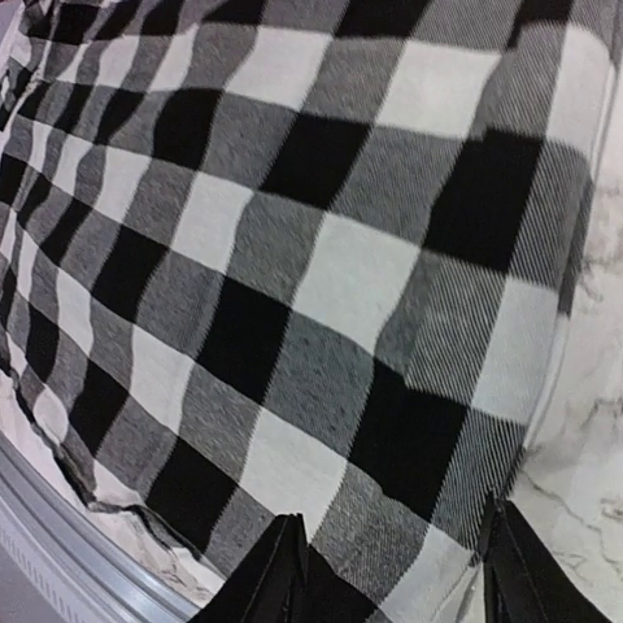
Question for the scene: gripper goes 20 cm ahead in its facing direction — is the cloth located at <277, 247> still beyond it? No
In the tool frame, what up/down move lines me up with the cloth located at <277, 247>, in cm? Up: 4 cm
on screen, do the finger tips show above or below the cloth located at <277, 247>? Below
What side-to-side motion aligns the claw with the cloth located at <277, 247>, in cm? Left: 4 cm
